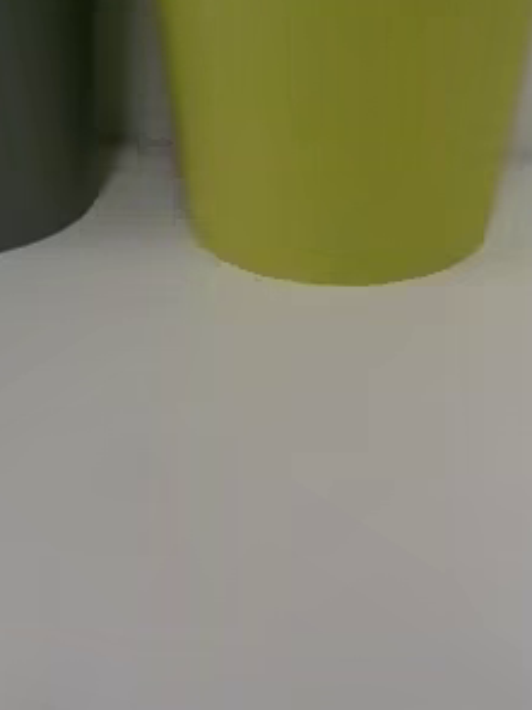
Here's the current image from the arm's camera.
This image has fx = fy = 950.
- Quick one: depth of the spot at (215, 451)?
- 333 millimeters
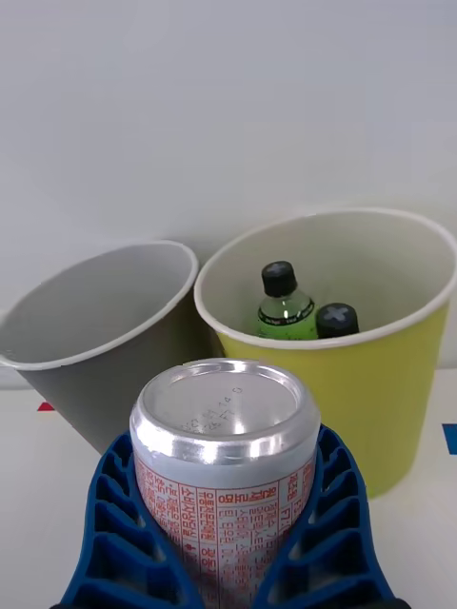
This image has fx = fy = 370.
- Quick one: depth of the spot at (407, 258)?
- 321 millimeters
